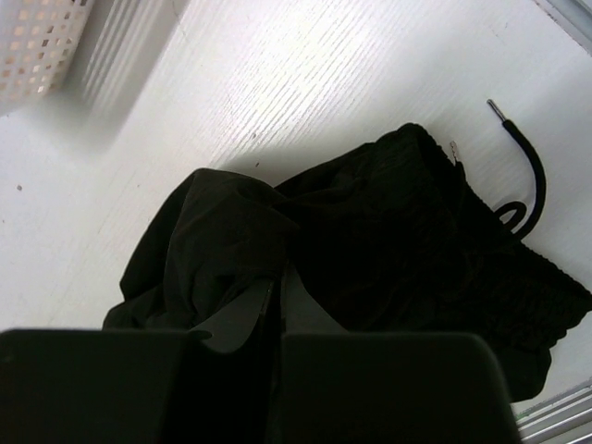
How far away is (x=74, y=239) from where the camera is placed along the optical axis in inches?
14.67

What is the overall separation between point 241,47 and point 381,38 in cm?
9.9

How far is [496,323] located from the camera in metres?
0.26

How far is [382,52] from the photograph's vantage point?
0.24 metres

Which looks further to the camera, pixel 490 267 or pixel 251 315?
pixel 490 267

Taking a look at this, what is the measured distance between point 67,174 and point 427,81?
328 mm

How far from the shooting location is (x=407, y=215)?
0.751ft

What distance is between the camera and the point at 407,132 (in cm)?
23.7

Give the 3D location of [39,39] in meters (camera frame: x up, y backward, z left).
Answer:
(0.126, -0.240, 0.172)

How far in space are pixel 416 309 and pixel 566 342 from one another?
122mm

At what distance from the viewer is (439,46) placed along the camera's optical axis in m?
0.23

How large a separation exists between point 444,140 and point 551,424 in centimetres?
25.3

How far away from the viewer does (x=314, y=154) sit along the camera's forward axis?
10.75 inches

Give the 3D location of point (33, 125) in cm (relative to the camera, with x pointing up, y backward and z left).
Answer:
(9.6, -33.7, 24.7)

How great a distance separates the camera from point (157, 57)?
28.1 centimetres

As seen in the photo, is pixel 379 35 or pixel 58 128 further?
pixel 58 128

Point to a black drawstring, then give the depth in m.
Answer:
(540,178), 0.232 m

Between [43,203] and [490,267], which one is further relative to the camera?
[43,203]
